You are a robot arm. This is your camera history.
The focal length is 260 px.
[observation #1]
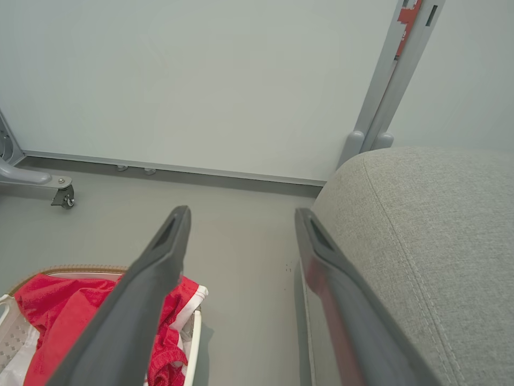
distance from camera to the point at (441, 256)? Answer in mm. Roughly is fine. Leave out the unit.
246
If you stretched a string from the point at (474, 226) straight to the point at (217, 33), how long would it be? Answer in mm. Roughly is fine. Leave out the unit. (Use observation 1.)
524
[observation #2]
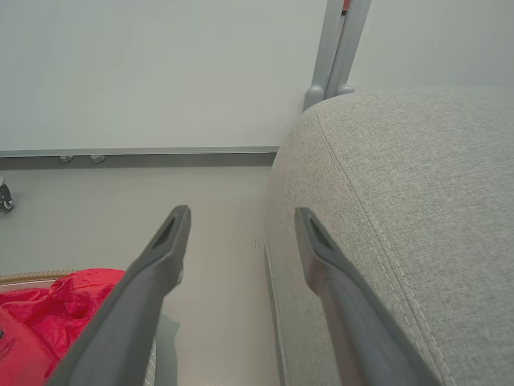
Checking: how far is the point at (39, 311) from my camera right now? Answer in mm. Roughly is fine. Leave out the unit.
303
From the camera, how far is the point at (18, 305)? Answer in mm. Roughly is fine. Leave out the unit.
289
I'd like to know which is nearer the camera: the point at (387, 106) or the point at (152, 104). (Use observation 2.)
point at (387, 106)
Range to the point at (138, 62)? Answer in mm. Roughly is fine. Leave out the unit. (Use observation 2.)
505
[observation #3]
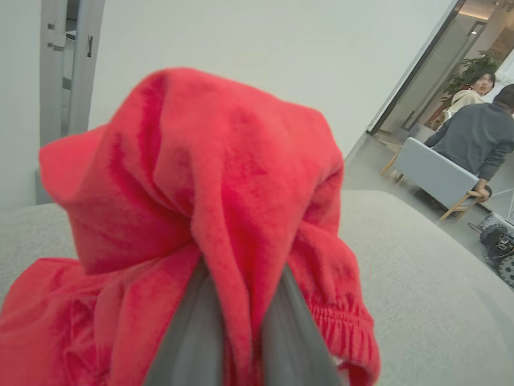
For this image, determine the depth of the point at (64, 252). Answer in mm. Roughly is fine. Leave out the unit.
243
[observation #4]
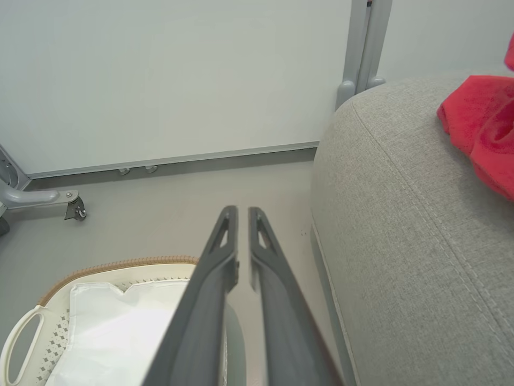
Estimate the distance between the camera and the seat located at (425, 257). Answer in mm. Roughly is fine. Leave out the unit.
215
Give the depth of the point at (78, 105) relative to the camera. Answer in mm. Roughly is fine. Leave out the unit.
609
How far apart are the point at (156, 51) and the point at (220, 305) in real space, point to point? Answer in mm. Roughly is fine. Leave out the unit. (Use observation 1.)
551
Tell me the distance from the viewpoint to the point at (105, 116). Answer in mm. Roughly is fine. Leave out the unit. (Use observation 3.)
515
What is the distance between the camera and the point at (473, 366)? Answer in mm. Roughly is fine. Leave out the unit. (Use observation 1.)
184
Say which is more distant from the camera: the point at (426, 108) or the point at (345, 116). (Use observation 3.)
point at (426, 108)
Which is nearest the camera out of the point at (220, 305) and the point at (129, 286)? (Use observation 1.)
point at (129, 286)
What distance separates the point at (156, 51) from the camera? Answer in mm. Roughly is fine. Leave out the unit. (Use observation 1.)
545
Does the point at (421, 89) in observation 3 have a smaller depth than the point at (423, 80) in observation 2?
Nope.
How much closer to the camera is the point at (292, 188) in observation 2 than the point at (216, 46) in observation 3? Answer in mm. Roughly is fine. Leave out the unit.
258
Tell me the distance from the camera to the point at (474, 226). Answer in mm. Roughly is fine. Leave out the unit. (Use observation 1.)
263
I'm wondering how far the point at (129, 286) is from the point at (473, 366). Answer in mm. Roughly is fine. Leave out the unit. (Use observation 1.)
234
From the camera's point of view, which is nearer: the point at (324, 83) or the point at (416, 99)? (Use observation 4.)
point at (416, 99)
